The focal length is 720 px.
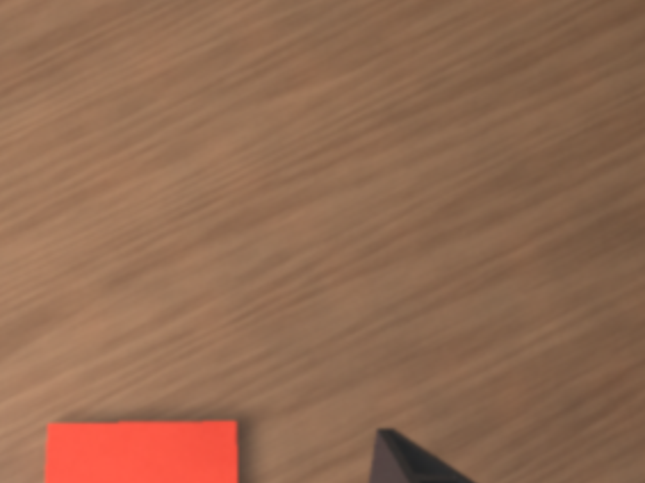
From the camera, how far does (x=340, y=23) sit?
236 millimetres

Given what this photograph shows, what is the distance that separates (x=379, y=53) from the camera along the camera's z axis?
232 millimetres

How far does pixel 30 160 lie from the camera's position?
0.681 feet

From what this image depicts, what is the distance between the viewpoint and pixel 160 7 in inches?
9.18

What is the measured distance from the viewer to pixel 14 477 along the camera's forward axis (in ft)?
0.557

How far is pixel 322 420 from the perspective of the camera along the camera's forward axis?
18.5cm

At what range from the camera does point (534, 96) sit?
231 mm

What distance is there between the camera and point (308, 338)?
194 mm

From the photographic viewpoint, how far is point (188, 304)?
0.194 metres
